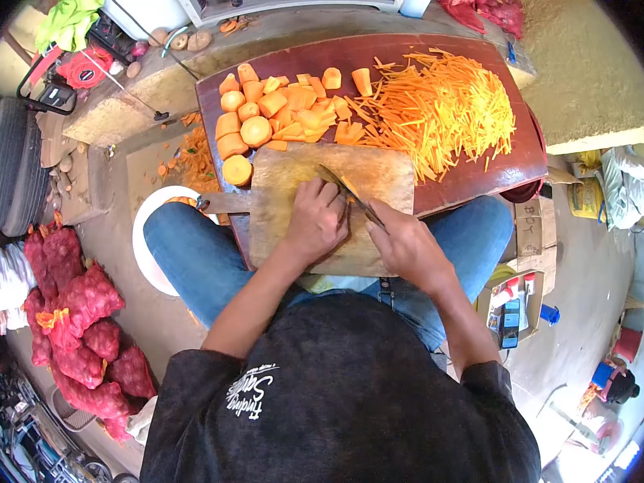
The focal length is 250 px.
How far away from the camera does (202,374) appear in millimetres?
258

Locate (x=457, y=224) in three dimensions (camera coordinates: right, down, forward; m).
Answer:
(0.272, -0.037, 0.442)

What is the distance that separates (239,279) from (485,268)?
1.555 ft

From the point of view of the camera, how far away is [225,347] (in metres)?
0.329

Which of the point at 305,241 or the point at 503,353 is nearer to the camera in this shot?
the point at 305,241

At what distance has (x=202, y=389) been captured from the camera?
0.762ft

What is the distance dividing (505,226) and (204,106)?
665 millimetres

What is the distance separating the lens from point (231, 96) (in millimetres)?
380

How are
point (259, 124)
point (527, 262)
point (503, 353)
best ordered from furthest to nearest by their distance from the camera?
1. point (527, 262)
2. point (503, 353)
3. point (259, 124)

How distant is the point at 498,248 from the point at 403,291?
0.217m

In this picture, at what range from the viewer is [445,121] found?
15.88 inches

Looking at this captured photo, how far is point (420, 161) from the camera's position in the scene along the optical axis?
44.6 cm

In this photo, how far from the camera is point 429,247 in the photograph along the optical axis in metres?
0.309

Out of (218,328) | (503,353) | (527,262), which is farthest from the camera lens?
(527,262)

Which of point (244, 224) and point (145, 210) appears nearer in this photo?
point (244, 224)

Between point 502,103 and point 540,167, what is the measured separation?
0.833 feet

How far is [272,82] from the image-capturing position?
0.410 meters

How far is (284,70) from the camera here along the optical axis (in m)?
0.428

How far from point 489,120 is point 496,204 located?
0.199m

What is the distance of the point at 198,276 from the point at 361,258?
29.2 cm

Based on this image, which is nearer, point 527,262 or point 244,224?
point 244,224

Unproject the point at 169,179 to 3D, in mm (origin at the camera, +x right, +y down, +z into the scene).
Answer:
(-608, -255, 829)

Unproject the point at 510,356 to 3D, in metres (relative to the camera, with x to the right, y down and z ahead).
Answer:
(1.092, 0.637, 0.983)
